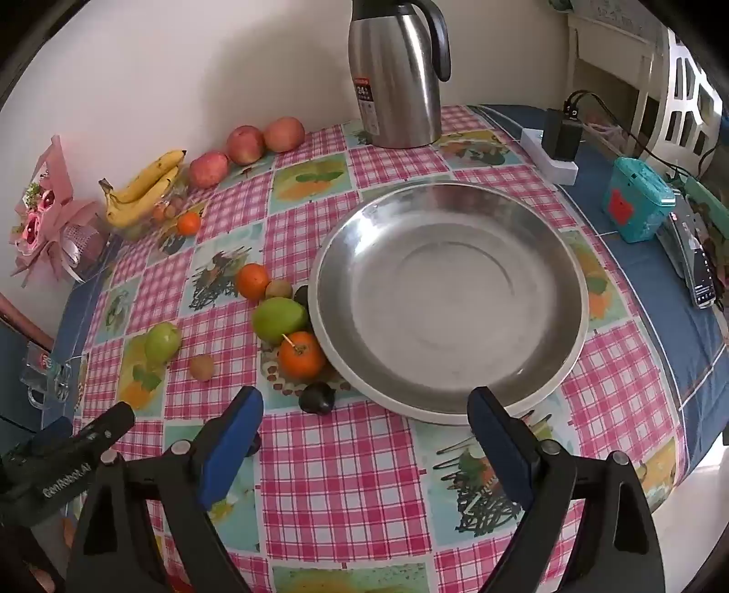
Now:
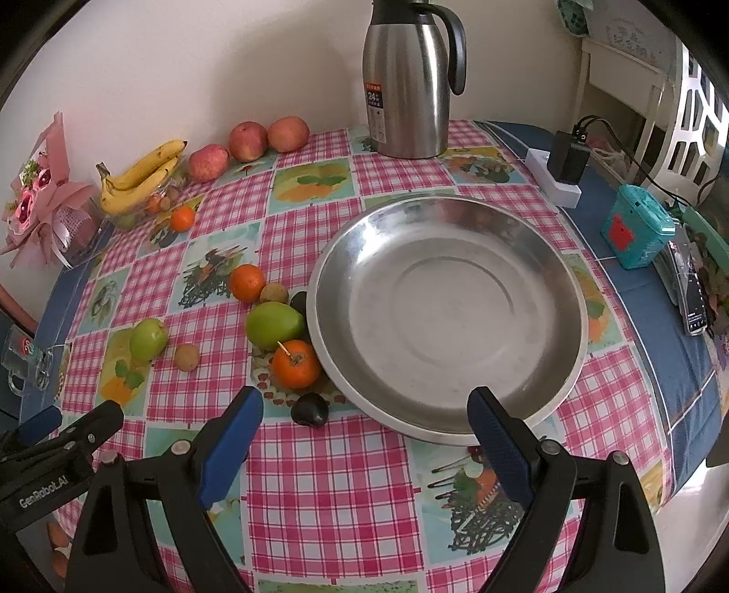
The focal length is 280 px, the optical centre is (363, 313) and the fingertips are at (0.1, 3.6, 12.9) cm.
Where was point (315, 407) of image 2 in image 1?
[321, 395]
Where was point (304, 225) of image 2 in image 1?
[305, 222]
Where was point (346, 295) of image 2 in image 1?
[346, 286]
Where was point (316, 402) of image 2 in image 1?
[322, 390]
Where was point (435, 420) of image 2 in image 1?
[438, 401]
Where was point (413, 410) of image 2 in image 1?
[415, 393]
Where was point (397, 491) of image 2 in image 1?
[404, 474]
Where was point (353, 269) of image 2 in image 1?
[352, 261]
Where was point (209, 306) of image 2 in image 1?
[218, 306]
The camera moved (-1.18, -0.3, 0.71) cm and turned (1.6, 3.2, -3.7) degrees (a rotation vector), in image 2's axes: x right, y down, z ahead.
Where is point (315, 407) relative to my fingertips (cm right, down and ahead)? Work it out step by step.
In image 1: (321, 395)
Lens distortion: small
Without the rotation = (321, 395) rotated by (-1.6, -3.2, 3.7) degrees = (299, 401)
Parallax in x = 299 − 315 = -16 px
Pixels from centre = 299 − 363 = -64 px
Depth = (focal length × move right − pixels from centre × move ahead) / parallax = (280 × (-1.18) − (-64) × 0.71) / (-16) = (-330.4 − (-45.44)) / (-16) = -284.96 / (-16) = 17.8 cm
Right of the camera ≈ -3.2 cm
Down from the camera ≈ 6.3 cm
From the fingertips = (right, down, depth) − fingertips = (-3.2, 6.3, 17.8) − (0.1, 3.6, 12.9) = (-3.3, 2.7, 4.9) cm
If I closed now, would that point be between the fingertips? no
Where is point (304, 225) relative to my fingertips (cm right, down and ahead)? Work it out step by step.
In image 1: (305, 222)
Lens distortion: small
Without the rotation = (305, 222) rotated by (-1.6, -3.2, 3.7) degrees = (295, 225)
Parallax in x = 295 − 304 = -9 px, too small to triangulate
Depth ≈ 30.4 cm
Right of the camera ≈ -6.7 cm
Down from the camera ≈ -10.1 cm
From the fingertips = (right, down, depth) − fingertips = (-6.7, -10.1, 30.4) − (0.1, 3.6, 12.9) = (-6.8, -13.7, 17.5) cm
If I closed now, would that point be between the fingertips? no
